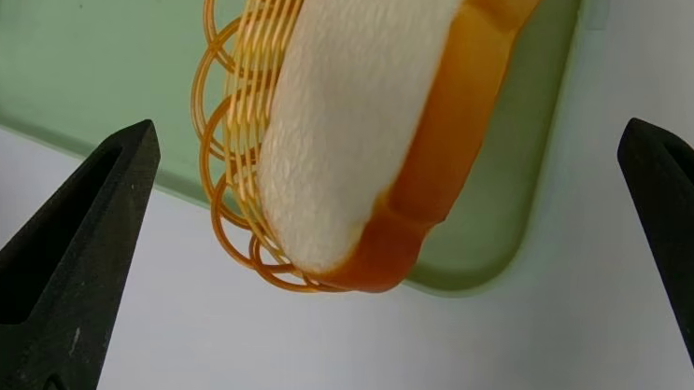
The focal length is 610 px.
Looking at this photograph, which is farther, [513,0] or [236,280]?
[236,280]

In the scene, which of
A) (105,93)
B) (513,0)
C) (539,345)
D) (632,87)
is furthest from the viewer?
(105,93)

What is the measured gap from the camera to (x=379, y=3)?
17.8 centimetres

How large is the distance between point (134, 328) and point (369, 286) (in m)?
0.22

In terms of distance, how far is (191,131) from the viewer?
0.31 m

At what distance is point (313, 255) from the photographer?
18.7 cm

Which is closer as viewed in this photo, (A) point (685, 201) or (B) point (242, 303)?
(A) point (685, 201)

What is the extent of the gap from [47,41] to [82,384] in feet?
1.15

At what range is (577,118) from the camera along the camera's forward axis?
21.9cm

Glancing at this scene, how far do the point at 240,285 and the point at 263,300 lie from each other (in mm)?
16

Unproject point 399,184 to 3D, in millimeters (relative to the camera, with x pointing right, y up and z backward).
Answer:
(14, 3, -159)

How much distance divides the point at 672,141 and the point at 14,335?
10.6 centimetres

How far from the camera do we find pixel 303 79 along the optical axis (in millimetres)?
215

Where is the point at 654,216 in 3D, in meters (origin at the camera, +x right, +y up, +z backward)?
(0.053, -0.004, -0.106)

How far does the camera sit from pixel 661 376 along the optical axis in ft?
0.69

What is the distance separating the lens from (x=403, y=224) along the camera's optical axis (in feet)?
0.54

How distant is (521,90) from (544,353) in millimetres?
99

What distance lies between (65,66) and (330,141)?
0.829 feet

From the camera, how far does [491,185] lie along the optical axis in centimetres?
23.6

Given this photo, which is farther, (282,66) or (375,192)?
(282,66)

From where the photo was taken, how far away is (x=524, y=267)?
23.3 centimetres

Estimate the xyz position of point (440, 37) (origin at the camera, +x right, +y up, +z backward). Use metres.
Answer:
(0.023, 0.040, -0.151)

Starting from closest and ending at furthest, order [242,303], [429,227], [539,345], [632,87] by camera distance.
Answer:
[429,227] → [632,87] → [539,345] → [242,303]
